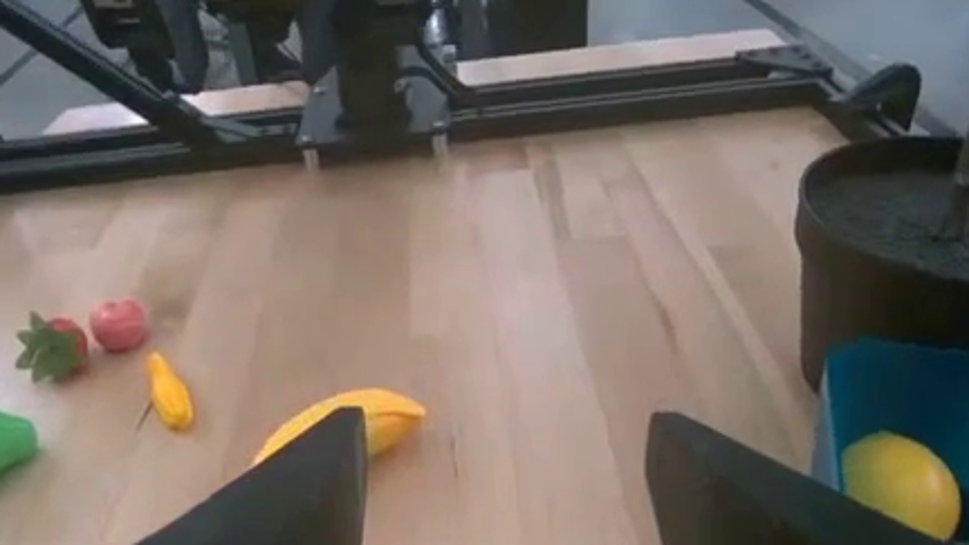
State whether the gripper appears to the left or right of the lemon at (900, 483) in the photo.
a. right
b. left
b
In this gripper-camera shot, is the dark pot at (871, 297) positioned within 7.6 in of the fingertips, measured point to point?
a. No
b. Yes
a
Using the lemon at (900, 483) as the anchor, which vertical direction in the image is the dark pot at (871, 297)? Choose up or down.
a. up
b. down
a
